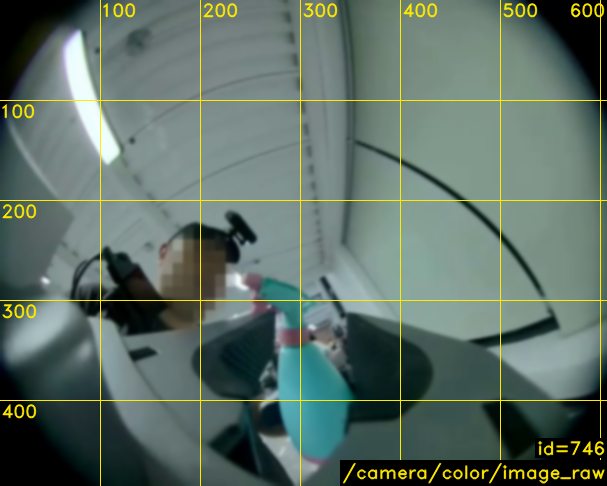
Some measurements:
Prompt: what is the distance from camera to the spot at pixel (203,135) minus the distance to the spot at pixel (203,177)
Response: About -0.27 m

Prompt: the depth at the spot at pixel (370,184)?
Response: About 1.29 m

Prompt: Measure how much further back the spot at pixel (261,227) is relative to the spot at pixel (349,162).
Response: About 0.62 m

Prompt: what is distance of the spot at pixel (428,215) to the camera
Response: About 0.85 m

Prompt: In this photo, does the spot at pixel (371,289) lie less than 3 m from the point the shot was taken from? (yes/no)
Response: Yes

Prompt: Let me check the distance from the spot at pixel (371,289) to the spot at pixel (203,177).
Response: About 2.64 m

